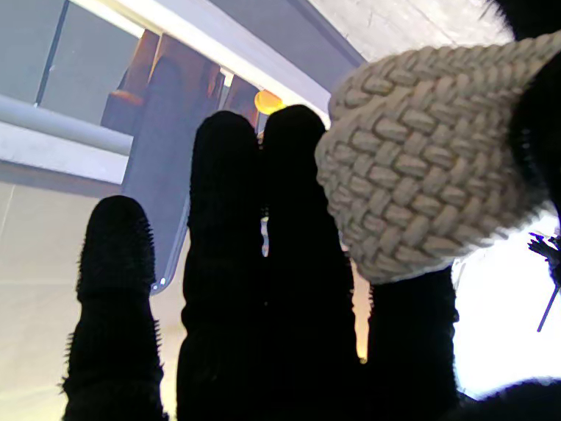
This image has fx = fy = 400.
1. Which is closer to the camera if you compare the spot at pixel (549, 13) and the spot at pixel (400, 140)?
the spot at pixel (400, 140)
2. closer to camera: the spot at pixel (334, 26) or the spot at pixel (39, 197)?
The spot at pixel (39, 197), I think.
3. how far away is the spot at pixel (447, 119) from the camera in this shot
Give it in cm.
Roughly 7.5 cm.
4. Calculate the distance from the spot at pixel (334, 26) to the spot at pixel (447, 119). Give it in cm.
My estimate is 55.3 cm.
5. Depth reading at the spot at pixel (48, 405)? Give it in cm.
37.0 cm, roughly.
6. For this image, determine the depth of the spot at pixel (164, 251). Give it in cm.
I'd estimate 42.7 cm.
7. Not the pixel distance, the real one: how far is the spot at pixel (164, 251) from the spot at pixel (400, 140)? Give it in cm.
Looks like 38.3 cm.
